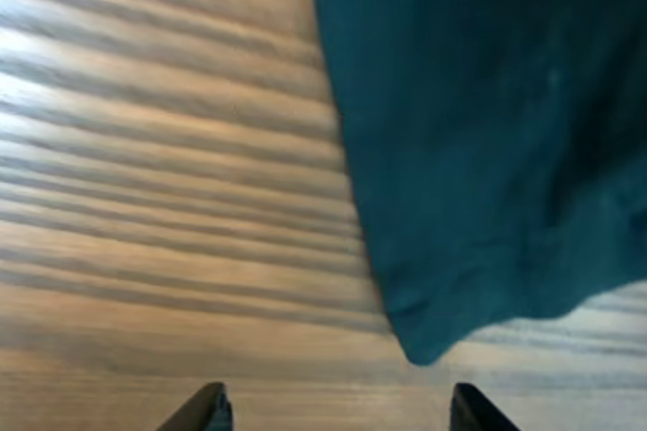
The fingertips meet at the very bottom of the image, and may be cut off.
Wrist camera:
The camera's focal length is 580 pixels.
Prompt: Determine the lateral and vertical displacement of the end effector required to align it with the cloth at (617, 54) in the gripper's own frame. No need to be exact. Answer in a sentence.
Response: Translate 0.06 m to the right and 0.05 m up.

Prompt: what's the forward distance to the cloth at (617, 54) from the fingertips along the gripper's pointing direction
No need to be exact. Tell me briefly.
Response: 0.05 m.

